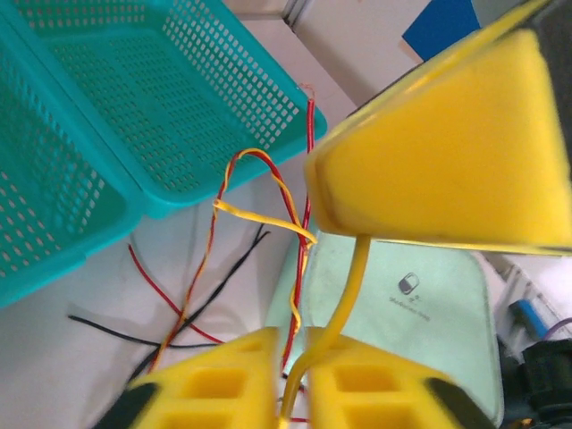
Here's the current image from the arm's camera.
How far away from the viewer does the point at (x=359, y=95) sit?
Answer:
around 78.9 centimetres
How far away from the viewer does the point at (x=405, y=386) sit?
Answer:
around 6.2 centimetres
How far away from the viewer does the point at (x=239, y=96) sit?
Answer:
around 49.8 centimetres
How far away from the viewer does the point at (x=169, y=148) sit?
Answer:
around 44.2 centimetres
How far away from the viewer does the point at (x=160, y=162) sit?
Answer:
around 42.3 centimetres
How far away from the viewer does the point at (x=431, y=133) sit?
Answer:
around 5.5 centimetres
